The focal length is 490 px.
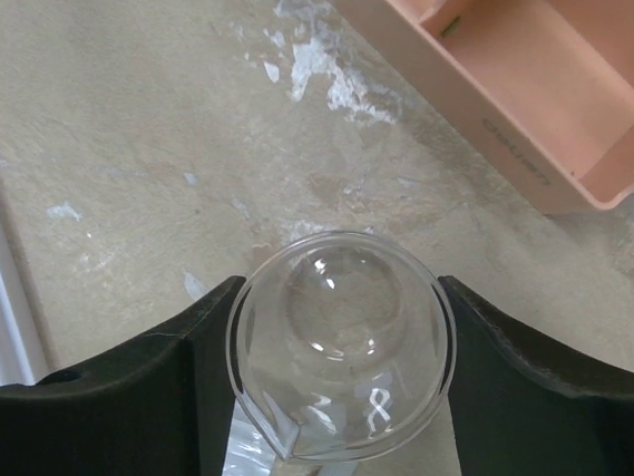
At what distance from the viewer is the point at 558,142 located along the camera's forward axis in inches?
7.17

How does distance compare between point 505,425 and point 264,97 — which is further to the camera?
point 264,97

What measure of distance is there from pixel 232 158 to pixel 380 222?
0.063 metres

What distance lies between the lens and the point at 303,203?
0.623 feet

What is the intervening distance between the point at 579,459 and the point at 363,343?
0.123 m

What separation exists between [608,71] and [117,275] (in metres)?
0.208

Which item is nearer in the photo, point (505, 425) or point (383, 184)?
point (505, 425)

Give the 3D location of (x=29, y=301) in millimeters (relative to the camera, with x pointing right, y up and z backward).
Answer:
(-112, -25, -196)

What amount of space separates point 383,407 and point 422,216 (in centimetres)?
7.3

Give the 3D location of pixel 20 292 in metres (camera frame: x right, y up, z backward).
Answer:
(-0.115, -0.021, -0.194)

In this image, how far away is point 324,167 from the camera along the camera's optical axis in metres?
0.189

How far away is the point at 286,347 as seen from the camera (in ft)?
0.585

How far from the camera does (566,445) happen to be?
6.1cm

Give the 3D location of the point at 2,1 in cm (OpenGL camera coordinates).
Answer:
(-12.3, 9.3, -19.5)

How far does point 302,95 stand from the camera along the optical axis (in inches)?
7.47

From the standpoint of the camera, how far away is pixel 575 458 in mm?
59

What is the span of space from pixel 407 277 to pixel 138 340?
0.104 m

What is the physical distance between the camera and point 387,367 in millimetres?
174

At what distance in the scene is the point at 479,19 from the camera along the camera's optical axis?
0.600 feet

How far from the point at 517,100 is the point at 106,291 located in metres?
0.177

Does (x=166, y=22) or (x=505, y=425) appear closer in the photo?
(x=505, y=425)
